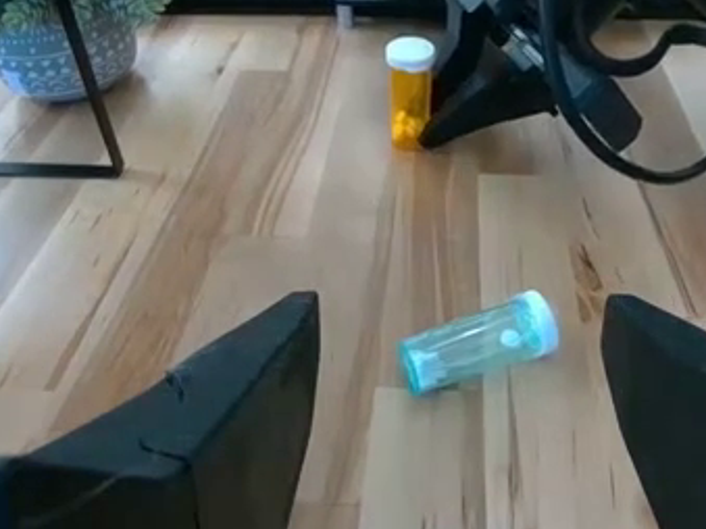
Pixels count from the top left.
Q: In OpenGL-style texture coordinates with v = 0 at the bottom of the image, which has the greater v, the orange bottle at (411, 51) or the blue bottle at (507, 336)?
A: the orange bottle
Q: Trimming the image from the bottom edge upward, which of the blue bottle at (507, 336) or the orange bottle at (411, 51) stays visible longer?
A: the orange bottle
